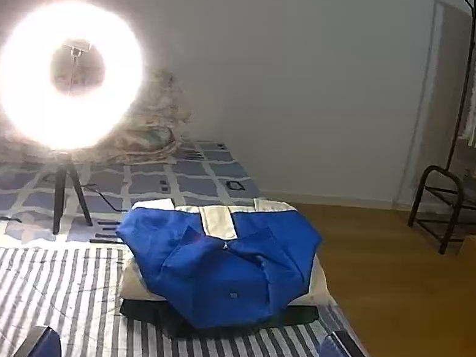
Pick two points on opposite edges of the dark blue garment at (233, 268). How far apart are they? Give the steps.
True size ≈ 26.4 cm
Edges: (139, 267), (311, 270)
Size in pixels = sqrt((311 - 139)^2 + (270 - 267)^2) = 172 px
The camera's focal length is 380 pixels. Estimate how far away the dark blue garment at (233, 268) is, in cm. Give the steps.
Distance from the camera = focal length * true size / size in pixels = 380 * 26.4 / 172 = 58.3 cm
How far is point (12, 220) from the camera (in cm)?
85.2
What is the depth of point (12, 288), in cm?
61.4
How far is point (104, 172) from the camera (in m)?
1.222
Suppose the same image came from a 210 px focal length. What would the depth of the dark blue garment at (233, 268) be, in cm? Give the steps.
Distance from the camera = focal length * true size / size in pixels = 210 * 26.4 / 172 = 32.2 cm
